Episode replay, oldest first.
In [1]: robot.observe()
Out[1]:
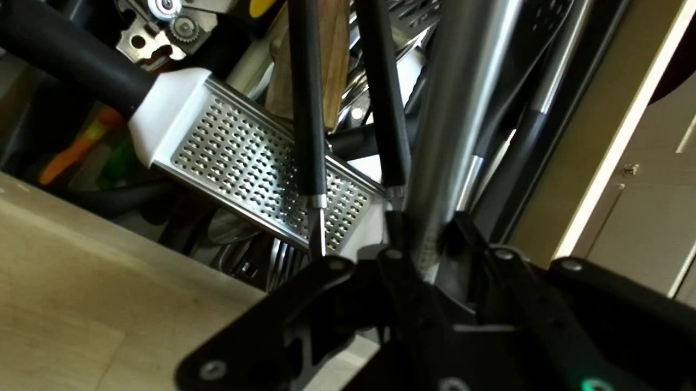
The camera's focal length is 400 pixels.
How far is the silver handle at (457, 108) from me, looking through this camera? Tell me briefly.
Roughly 13.0 cm.

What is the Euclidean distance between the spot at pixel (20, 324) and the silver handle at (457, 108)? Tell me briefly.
Just about 15.2 cm.

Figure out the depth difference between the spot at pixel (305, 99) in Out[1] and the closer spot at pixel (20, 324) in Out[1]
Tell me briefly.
10.3 cm, approximately.

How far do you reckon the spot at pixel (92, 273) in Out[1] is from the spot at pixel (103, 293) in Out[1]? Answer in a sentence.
The distance is about 0.7 cm.

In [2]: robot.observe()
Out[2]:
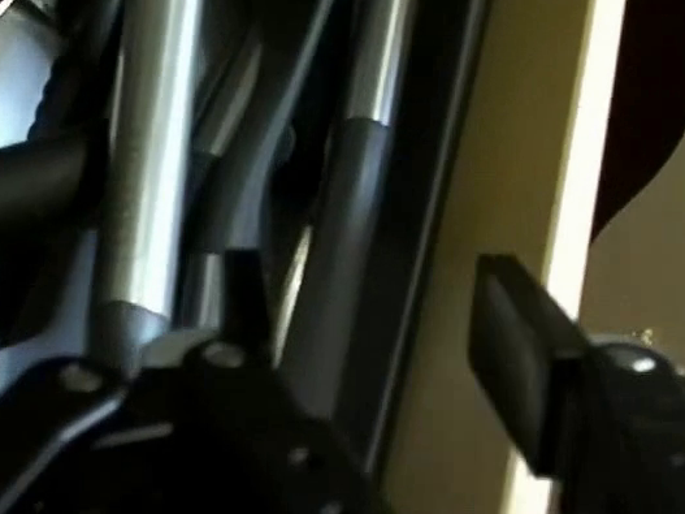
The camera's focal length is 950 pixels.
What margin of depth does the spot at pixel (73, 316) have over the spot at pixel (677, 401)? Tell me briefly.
11.9 cm farther.

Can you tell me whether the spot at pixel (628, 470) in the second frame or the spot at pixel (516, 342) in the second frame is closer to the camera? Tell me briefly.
Closer: the spot at pixel (628, 470) in the second frame

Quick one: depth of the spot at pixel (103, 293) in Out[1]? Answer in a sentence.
The depth is 12.7 cm.

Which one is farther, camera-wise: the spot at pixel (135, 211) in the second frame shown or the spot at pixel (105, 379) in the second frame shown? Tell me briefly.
the spot at pixel (135, 211) in the second frame shown

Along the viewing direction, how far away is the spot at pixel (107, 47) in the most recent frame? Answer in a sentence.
It's about 27.8 cm away.

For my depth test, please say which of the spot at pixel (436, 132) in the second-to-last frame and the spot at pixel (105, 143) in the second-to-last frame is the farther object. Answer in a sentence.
It's the spot at pixel (105, 143) in the second-to-last frame.

